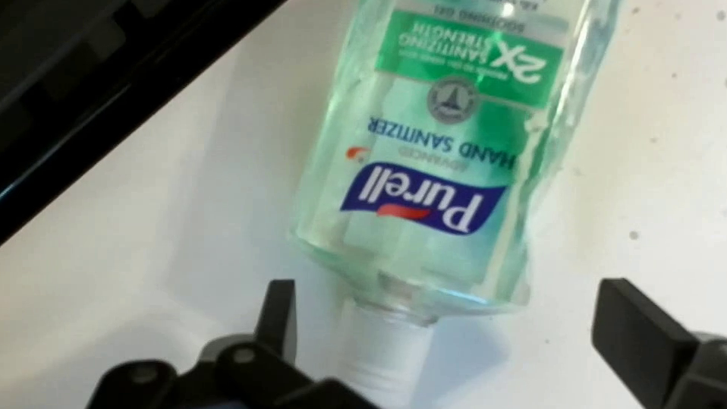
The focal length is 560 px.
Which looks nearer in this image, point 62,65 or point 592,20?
point 592,20

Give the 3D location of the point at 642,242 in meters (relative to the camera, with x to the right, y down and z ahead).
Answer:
(0.092, 0.013, 0.187)

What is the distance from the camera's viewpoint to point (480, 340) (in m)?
0.186

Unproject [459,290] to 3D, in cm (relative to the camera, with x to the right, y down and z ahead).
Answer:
(2.7, 2.4, 15.7)

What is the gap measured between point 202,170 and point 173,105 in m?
0.026

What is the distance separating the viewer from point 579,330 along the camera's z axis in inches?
7.27

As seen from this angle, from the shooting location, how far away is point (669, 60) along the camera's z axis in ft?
0.634

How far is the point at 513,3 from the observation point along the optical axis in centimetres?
15.2

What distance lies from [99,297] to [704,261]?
20.6 cm

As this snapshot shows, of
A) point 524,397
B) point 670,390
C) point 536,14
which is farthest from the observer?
point 524,397

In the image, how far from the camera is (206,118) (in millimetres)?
199

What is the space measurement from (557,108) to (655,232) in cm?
6.5

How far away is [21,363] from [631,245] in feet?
0.710

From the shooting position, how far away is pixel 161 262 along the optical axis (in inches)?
7.67

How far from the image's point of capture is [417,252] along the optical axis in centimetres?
15.7

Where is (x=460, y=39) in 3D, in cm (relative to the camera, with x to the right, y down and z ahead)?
(2.6, -4.4, 15.3)

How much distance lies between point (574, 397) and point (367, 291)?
0.253ft

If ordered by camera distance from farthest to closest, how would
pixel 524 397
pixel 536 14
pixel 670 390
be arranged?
pixel 524 397, pixel 536 14, pixel 670 390

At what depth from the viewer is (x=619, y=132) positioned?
19.2 cm

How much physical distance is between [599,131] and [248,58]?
0.124m

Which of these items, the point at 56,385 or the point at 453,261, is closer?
the point at 453,261

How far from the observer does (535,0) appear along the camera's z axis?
0.498 feet

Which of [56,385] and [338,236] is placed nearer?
[338,236]
